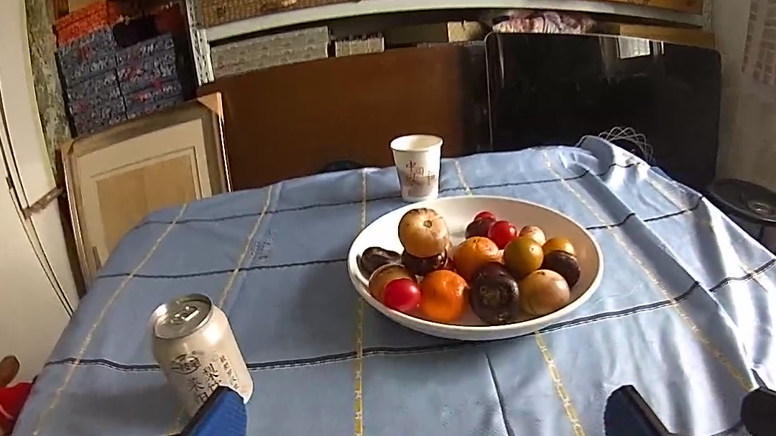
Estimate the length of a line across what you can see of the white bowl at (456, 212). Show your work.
Actual span ≈ 25.0 cm
Opposite edges: (348, 268), (601, 268)
Apparent span = 601 - 348 = 253 px
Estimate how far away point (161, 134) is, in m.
1.21
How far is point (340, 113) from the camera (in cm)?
134.3
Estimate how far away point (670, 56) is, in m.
1.28
